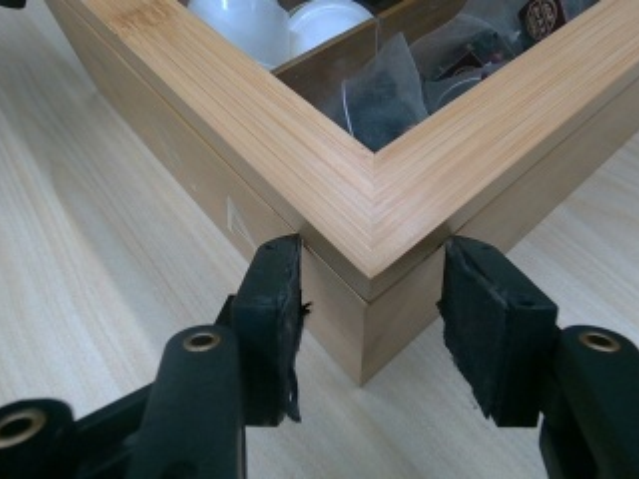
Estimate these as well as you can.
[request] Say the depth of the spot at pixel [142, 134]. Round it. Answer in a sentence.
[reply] Measured from the camera, the spot at pixel [142, 134] is 0.22 meters away.
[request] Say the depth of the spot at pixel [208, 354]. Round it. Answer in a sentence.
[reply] Measured from the camera, the spot at pixel [208, 354] is 0.06 meters away.
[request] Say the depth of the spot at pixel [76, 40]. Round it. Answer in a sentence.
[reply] Measured from the camera, the spot at pixel [76, 40] is 0.22 meters away.
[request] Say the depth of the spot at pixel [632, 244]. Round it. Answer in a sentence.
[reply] Measured from the camera, the spot at pixel [632, 244] is 0.18 meters away.
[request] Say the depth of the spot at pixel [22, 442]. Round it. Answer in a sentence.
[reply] Measured from the camera, the spot at pixel [22, 442] is 0.05 meters away.
